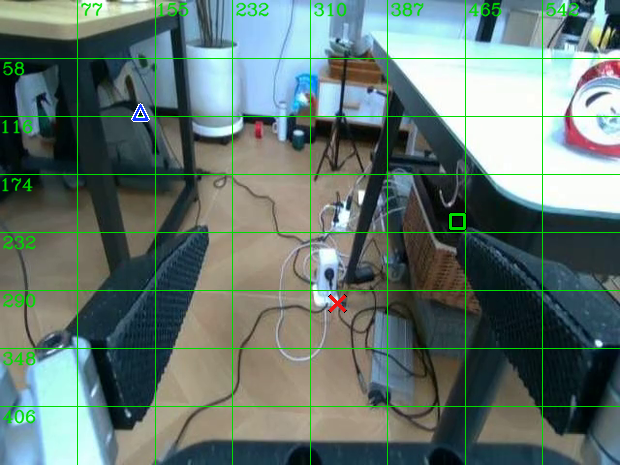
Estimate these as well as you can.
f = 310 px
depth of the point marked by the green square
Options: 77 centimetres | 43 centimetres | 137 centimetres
137 centimetres
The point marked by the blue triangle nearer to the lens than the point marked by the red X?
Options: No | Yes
No
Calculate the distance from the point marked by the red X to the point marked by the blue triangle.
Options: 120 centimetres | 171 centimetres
120 centimetres
